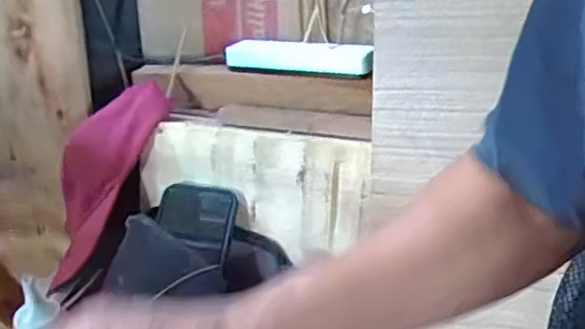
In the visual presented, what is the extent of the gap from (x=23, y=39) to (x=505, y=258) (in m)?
0.66

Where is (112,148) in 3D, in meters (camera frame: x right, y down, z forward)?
(-0.197, -0.017, 0.643)

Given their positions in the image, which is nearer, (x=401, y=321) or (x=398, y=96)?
(x=401, y=321)

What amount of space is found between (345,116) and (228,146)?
0.13m

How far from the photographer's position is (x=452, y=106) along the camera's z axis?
519 millimetres

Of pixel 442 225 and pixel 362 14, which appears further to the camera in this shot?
pixel 362 14

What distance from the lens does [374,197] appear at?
55.0cm

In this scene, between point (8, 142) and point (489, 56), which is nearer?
point (489, 56)

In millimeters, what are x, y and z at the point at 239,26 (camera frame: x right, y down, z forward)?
(-67, -172, 737)

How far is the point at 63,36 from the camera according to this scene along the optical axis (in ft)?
2.47

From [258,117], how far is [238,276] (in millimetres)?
169

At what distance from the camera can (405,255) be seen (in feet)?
1.08

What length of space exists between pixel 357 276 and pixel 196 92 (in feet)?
1.37

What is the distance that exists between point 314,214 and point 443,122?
0.547 ft

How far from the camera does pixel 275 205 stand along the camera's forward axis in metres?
0.62

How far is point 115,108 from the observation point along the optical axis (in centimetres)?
64.0

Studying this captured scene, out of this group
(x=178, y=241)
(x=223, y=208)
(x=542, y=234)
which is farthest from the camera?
(x=223, y=208)

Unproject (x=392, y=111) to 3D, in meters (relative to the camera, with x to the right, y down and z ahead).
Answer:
(0.091, -0.048, 0.533)

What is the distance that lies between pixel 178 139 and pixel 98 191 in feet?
0.34

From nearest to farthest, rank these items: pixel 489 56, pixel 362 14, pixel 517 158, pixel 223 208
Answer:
pixel 517 158 < pixel 489 56 < pixel 223 208 < pixel 362 14

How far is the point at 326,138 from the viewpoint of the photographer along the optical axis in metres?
0.60

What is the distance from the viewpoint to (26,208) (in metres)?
0.83

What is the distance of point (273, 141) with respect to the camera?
60.7 centimetres
